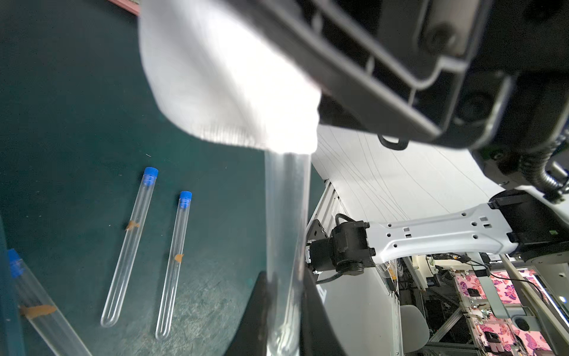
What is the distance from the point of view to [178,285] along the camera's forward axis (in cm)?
24.4

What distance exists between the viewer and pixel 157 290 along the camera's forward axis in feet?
0.745

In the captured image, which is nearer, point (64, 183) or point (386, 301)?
point (64, 183)

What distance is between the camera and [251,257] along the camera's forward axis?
1.121 ft

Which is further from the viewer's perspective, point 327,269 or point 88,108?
point 327,269

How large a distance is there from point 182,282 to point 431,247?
390mm

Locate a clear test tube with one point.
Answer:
[285, 231]

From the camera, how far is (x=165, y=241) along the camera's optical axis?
25.0cm

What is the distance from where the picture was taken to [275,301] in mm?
74

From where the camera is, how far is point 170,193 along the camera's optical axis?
27.7cm

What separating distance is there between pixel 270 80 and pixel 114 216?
10.34 inches

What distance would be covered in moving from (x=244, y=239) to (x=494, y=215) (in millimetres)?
394

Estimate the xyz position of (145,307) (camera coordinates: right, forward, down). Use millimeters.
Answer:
(-146, 214, 136)

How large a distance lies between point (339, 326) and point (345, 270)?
0.540ft

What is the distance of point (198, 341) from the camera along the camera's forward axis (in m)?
0.239

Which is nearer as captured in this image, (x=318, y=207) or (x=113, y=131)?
(x=113, y=131)

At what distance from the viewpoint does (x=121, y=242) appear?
0.219 meters

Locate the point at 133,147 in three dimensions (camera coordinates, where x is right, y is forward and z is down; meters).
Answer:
(-0.194, 0.261, -0.031)
